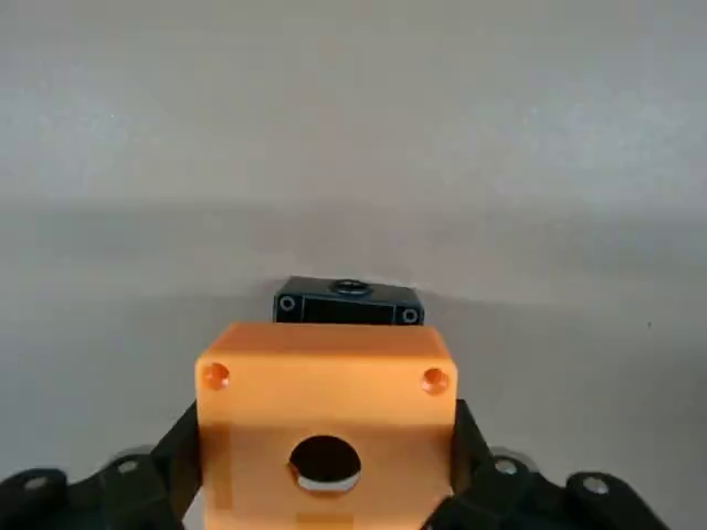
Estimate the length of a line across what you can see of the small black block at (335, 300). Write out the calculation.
Physical size: about 6.9 cm
Opposite edges: (274, 299), (421, 303)
Size in pixels = sqrt((421 - 274)^2 + (303 - 299)^2) = 147 px
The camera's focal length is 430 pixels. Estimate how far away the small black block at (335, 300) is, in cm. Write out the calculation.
Distance = focal length * physical size / size in pixels = 430 * 6.9 / 147 = 20.2 cm
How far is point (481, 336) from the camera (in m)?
0.234
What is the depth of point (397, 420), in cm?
12.8
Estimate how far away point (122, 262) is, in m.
0.229
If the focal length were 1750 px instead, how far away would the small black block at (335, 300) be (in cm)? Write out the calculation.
Distance = focal length * physical size / size in pixels = 1750 * 6.9 / 147 = 82.1 cm
